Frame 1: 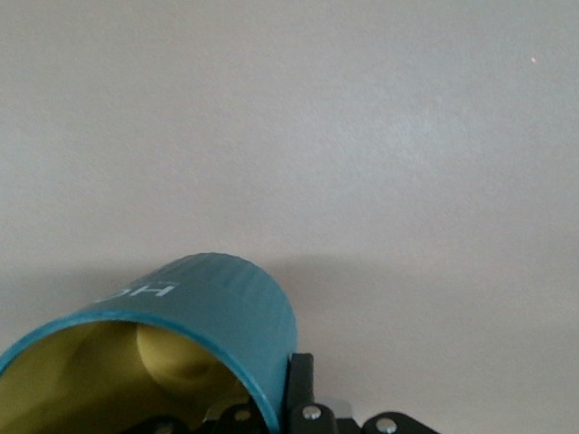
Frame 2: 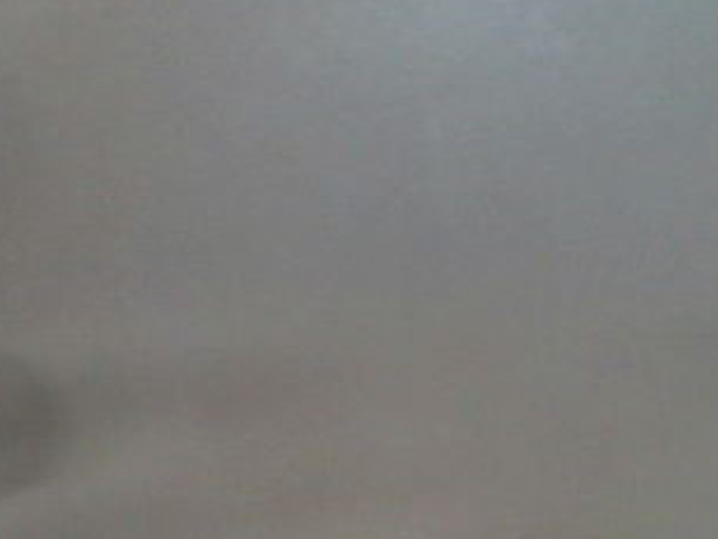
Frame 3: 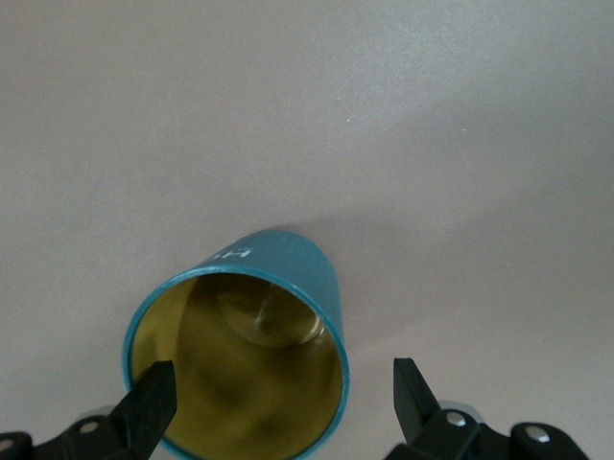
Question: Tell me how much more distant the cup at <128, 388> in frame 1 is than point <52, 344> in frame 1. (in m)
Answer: 0.044

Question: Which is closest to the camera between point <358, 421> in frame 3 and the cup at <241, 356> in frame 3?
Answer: cup at <241, 356> in frame 3

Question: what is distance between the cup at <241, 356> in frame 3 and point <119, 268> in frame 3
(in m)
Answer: 0.095

